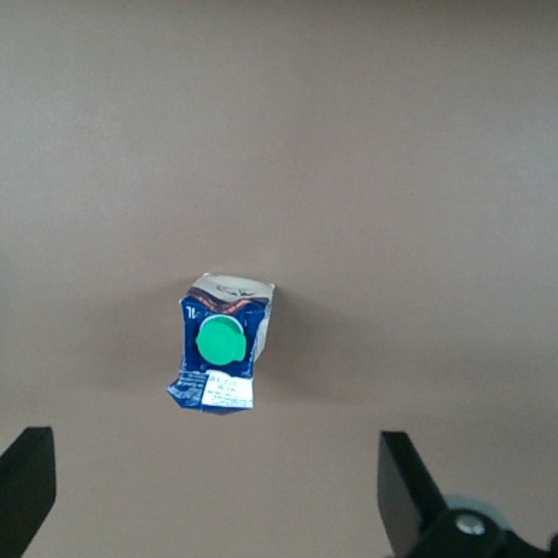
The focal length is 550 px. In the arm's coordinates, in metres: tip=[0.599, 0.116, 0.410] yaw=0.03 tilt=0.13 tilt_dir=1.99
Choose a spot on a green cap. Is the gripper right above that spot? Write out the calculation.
Green cap: at (221, 338)
Spot straight below the gripper: (256, 328)
Offset right in the image ≈ -0.024 m
Offset up in the image ≈ -0.005 m
Image right, in the arm's axes = (cos(yaw), sin(yaw)) = (cos(0.03), sin(0.03)) = (1.000, 0.030)
Image up, in the arm's axes = (-sin(yaw), cos(yaw)) = (-0.030, 1.000)
Move = offset right × image right + offset up × image up = -0.024 × (1.000, 0.030) + (-0.005) × (-0.030, 1.000) = (-0.024, -0.006) m
Goal = tip + move = (0.599, 0.116) + (-0.024, -0.006) = (0.575, 0.110) m
Length of the move = √((-0.024)² + (-0.006)²) = 0.025 m
Lined up (within 0.02 m)? 0.025 ≥ 0.02, so no
